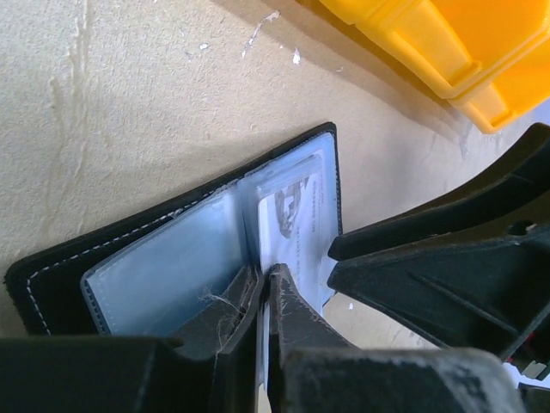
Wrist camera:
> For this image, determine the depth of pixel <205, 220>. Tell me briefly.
14.1 cm or so.
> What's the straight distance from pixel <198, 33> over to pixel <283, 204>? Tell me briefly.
Around 7.4 cm, point to point.
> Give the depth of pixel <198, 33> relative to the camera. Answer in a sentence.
It's about 13.6 cm away.
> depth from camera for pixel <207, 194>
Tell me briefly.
Estimated at 14.5 cm.
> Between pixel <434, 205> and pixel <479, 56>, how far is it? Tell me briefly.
Around 11.2 cm, point to point.
